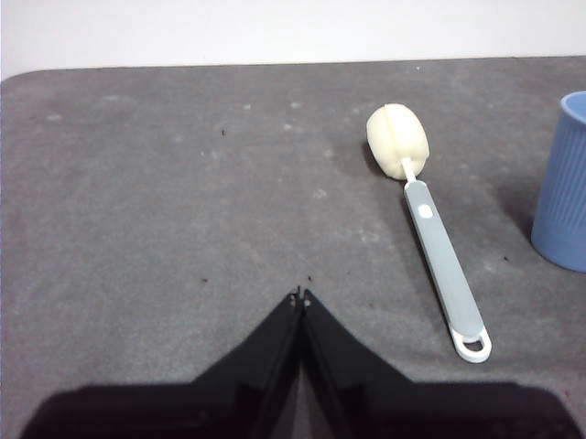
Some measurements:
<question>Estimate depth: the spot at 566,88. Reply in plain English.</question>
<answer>Depth: 60.7 cm.</answer>
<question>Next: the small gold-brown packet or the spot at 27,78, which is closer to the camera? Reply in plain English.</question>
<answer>I can't spot any small gold-brown packet.</answer>
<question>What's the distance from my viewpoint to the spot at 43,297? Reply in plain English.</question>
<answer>I'd say 27.2 cm.</answer>
